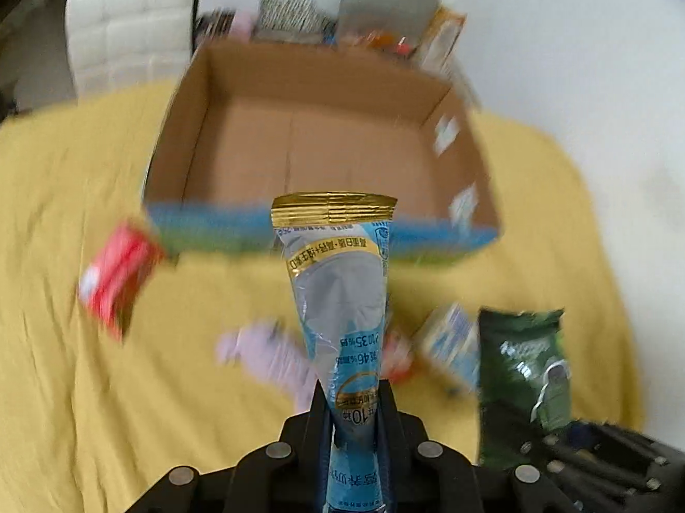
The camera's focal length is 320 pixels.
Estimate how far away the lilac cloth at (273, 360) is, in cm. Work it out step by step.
Actual span: about 5.8 cm
Endpoints: (259, 381), (290, 335)
Span in the image = sqrt((290 - 259)^2 + (381 - 335)^2) = 55 px
Depth = focal length * actual span / span in the image = 320 * 5.8 / 55 = 33.7 cm
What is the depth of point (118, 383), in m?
0.261
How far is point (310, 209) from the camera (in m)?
0.098
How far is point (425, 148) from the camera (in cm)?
45.5
